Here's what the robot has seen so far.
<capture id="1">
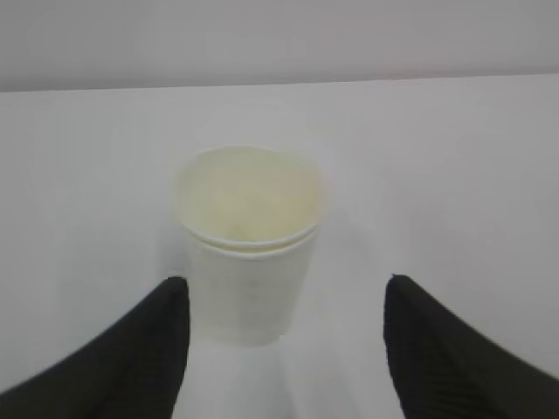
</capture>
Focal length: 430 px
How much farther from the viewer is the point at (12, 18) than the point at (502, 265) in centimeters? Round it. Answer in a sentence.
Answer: The gap is 12 cm.
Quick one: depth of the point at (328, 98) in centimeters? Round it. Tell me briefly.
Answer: Maybe 45 cm.
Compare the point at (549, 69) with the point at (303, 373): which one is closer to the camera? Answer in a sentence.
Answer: The point at (303, 373) sits closer.
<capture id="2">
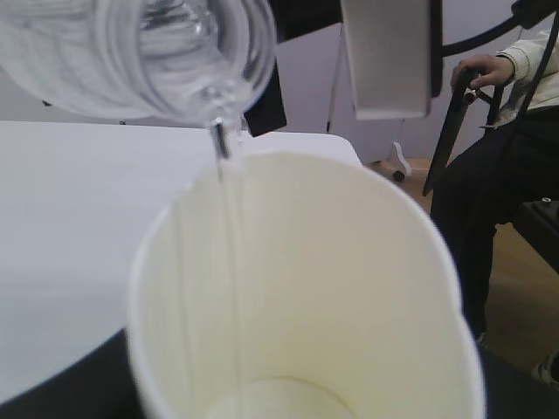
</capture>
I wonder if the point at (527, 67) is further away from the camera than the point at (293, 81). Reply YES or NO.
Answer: NO
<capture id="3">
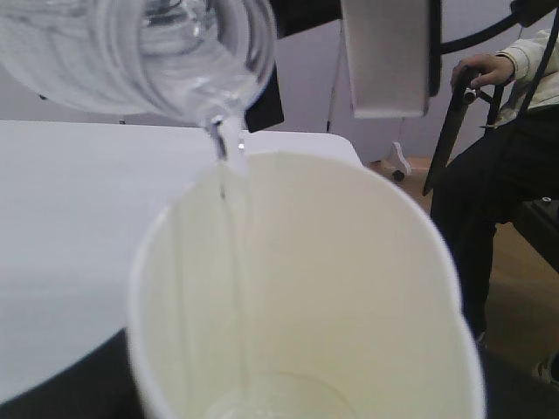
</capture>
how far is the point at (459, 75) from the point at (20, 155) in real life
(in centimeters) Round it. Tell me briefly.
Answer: About 80 cm, straight-line.
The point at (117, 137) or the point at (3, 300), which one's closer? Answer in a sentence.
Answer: The point at (3, 300) is nearer the lens.
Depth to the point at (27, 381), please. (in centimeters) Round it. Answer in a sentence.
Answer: The point at (27, 381) sits about 21 cm away.
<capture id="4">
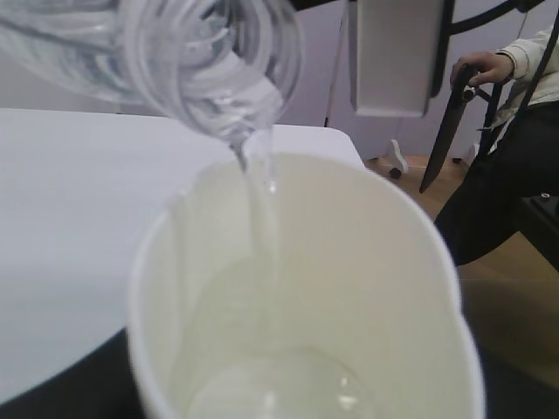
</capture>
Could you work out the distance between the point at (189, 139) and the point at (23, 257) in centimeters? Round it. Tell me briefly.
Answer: Around 21 cm, point to point.
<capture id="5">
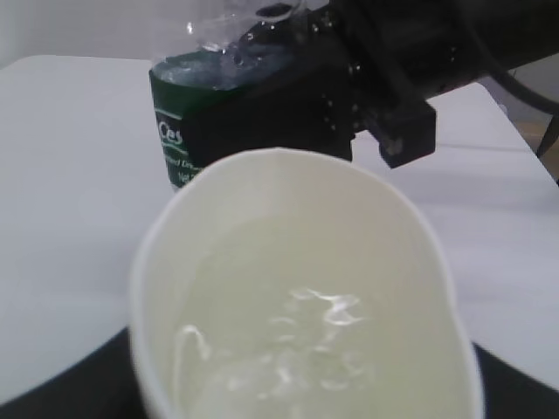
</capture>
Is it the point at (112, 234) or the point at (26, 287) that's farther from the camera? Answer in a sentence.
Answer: The point at (112, 234) is the farther one.
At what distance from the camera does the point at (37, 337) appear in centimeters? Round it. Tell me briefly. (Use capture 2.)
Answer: Estimated at 23 cm.
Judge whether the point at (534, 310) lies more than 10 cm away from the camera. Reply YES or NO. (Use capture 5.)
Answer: YES
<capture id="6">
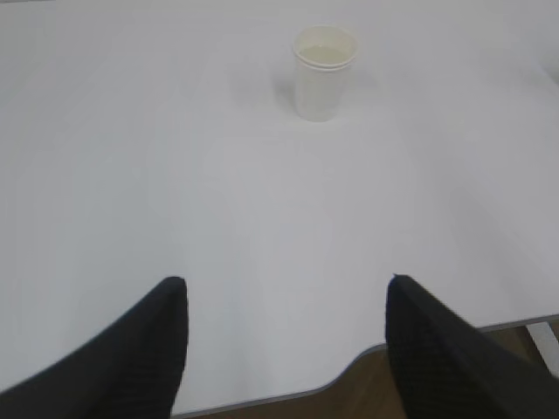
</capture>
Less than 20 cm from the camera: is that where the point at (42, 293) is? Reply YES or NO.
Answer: NO
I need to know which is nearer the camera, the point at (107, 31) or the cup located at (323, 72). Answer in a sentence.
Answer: The nearer one is the cup located at (323, 72).
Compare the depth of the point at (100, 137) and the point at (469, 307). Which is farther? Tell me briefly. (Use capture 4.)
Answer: the point at (469, 307)
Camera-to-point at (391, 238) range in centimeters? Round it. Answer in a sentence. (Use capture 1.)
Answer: It's roughly 28 cm from the lens.
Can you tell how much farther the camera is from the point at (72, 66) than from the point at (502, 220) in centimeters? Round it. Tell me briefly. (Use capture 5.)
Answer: By about 21 cm.
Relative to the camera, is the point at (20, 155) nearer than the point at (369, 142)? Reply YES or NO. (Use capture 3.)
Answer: YES
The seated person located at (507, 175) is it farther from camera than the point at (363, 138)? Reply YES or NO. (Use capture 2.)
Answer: NO
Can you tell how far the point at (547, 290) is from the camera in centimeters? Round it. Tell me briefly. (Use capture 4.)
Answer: Approximately 125 cm.
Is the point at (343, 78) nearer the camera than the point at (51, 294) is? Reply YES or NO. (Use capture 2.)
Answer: NO
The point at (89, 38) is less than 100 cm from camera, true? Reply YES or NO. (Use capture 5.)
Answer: YES
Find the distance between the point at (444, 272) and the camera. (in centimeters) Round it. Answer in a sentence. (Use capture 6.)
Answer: The point at (444, 272) sits about 38 cm away.
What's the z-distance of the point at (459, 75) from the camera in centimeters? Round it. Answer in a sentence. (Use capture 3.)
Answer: I'd say 89 cm.
